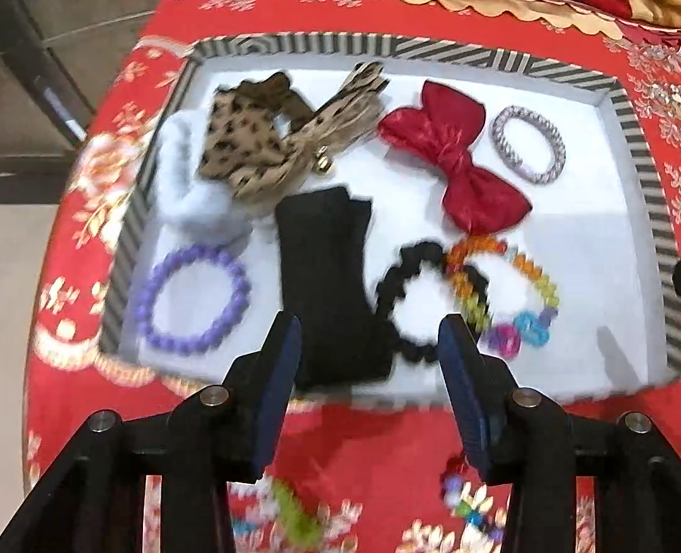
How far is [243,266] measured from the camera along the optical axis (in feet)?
0.72

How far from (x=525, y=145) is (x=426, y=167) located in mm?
77

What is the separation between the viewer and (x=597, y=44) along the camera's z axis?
27.8cm

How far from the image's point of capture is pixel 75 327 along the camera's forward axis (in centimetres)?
20.8

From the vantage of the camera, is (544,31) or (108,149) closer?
(108,149)

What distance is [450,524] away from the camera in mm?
176

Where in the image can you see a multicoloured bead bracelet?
(505, 293)

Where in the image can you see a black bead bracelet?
(409, 305)

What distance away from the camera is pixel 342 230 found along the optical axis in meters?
0.20

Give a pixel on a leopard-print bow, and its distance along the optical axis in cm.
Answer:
(259, 142), 19.2 cm

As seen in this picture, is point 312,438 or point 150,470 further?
point 312,438

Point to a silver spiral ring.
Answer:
[529, 143]

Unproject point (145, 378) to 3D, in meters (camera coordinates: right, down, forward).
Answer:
(-0.115, 0.063, 0.204)

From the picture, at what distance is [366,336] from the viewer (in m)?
0.18

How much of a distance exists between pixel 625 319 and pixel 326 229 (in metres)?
0.20

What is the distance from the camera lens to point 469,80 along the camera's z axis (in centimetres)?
25.1

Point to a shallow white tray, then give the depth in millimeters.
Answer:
(633, 172), 211 millimeters

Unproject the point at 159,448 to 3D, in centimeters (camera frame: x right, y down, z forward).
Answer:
(-4.0, 3.9, 7.3)

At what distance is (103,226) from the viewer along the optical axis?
22.9cm

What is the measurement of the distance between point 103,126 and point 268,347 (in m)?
0.25

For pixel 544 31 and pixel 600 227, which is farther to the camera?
pixel 544 31

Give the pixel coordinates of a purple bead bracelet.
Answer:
(196,298)

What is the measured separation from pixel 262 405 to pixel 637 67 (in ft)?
1.45
